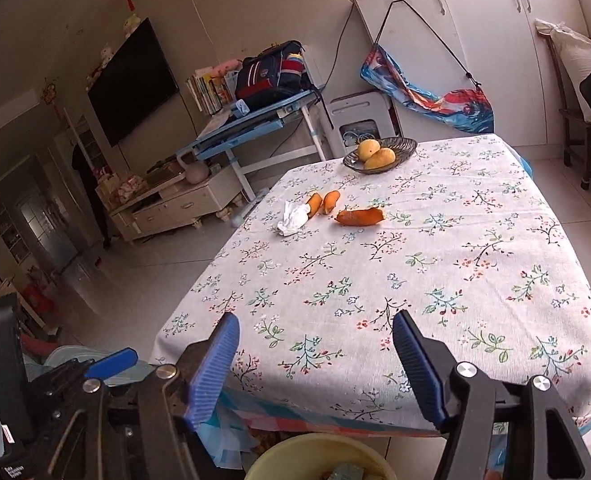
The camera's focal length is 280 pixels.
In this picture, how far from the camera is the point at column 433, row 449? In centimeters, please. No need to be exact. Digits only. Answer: 38
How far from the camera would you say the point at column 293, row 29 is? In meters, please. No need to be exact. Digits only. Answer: 1.21
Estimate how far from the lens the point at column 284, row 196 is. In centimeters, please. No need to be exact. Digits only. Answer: 54
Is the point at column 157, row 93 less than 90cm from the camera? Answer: no
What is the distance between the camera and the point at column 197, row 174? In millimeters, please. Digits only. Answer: 1688
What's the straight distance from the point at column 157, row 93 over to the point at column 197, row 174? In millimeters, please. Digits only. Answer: 816
